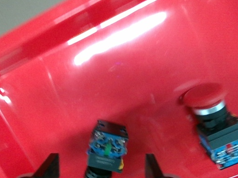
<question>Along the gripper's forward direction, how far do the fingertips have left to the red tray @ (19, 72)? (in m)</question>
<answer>0.032 m</answer>
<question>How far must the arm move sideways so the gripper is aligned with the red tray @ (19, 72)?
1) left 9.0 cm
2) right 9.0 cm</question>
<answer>1) left 9.0 cm</answer>
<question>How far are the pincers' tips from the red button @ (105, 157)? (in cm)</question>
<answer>0.6 cm</answer>
